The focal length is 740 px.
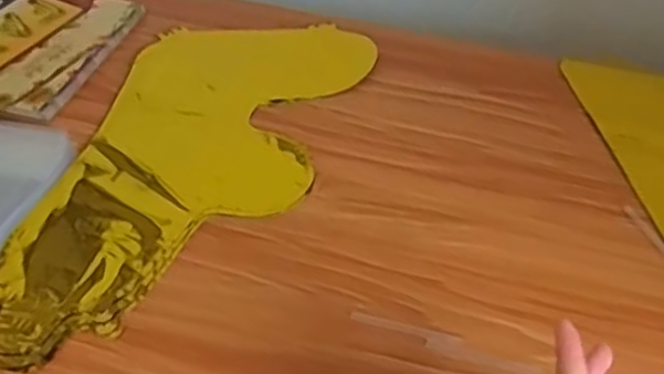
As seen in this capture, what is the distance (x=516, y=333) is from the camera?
51.6 centimetres

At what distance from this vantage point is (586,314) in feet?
1.722

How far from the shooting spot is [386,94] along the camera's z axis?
2.308 feet

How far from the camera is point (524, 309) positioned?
53.0 cm

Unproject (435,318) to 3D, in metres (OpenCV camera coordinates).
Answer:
(0.074, 0.094, 0.525)

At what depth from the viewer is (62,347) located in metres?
0.508

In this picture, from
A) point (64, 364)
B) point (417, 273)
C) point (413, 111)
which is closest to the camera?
point (64, 364)

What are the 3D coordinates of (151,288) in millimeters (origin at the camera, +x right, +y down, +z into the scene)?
(-130, 74, 545)

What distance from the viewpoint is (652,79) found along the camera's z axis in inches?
28.37

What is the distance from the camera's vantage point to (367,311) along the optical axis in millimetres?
526

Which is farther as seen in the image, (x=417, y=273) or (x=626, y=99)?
(x=626, y=99)

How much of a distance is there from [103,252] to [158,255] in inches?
1.59

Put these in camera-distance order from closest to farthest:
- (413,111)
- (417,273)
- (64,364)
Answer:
(64,364) → (417,273) → (413,111)

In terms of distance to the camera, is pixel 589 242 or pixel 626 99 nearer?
pixel 589 242

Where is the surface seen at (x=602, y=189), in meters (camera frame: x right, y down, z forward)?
(0.229, 0.002, 0.617)

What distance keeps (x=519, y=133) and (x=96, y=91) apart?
15.73 inches

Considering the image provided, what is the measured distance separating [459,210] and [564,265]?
0.311 feet

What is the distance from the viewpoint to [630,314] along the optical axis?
20.61 inches

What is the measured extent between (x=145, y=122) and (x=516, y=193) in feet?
1.084

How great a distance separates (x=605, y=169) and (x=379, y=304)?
25.0cm

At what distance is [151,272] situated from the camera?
1.823 feet

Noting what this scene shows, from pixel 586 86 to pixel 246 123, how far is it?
32.8 cm

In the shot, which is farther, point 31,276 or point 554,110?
point 554,110
